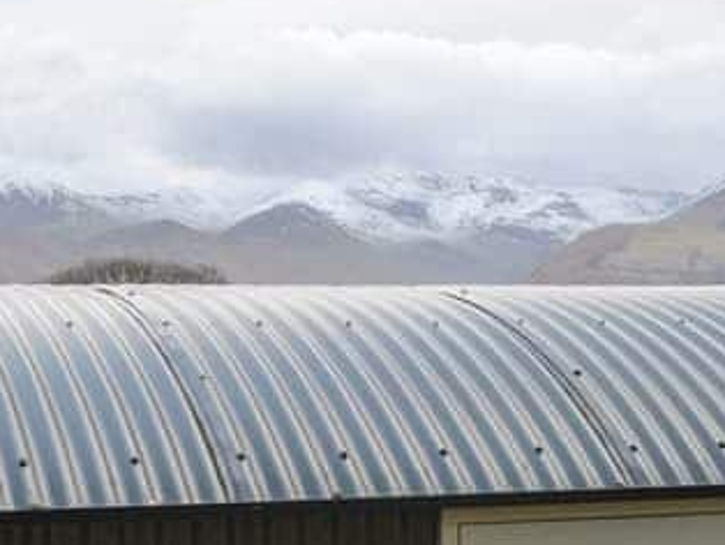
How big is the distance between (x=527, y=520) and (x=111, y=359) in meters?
2.31

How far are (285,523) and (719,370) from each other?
3.06m

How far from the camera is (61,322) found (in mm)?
9970

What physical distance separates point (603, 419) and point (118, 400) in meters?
2.56

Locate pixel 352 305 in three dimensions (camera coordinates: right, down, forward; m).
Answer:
(-0.06, 0.20, 10.98)

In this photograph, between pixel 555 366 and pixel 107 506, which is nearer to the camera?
pixel 107 506

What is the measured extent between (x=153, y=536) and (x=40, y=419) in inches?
34.4

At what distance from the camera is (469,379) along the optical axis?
9.86m

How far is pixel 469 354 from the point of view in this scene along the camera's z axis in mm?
10165

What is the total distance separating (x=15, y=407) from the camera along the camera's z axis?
8.83 m

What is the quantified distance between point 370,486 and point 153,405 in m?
1.19

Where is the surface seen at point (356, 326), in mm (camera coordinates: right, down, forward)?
(-34, 313, 10435)

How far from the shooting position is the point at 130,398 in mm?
9086

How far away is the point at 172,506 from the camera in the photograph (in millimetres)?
8314

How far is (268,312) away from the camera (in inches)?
415

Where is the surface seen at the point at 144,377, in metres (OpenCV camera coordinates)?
(-1.13, 0.54, 9.30)

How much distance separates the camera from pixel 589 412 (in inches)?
381

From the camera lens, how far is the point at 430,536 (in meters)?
8.86

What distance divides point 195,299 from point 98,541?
2800 millimetres
